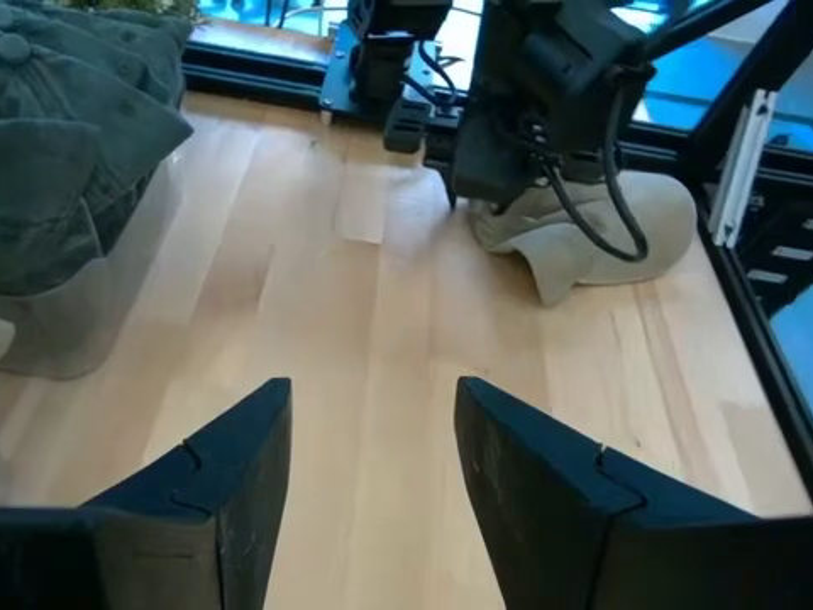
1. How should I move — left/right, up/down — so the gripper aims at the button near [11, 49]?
Left: 18.9 cm; up: 8.9 cm
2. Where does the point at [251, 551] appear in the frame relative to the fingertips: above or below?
Below
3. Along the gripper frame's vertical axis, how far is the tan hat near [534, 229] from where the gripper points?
Down: 4.5 cm
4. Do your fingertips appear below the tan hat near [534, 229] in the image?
Yes
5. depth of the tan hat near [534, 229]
49.7 cm
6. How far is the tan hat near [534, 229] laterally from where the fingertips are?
Right: 17.7 cm
